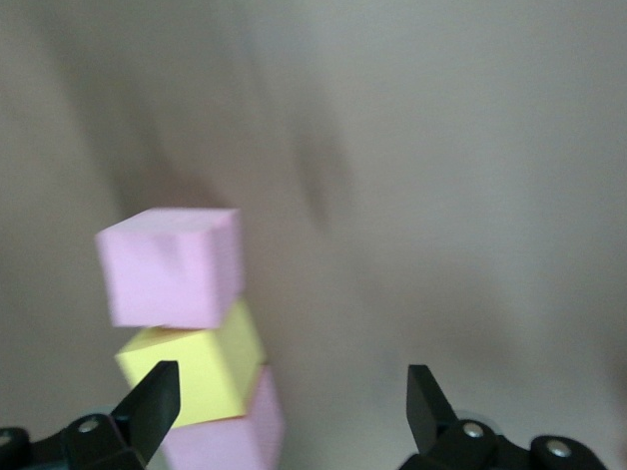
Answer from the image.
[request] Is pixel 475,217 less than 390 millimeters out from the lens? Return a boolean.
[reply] True
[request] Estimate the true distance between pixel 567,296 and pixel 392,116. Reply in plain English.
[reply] About 175 millimeters.
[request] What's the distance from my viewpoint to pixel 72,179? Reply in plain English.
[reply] Estimated at 268 millimeters.
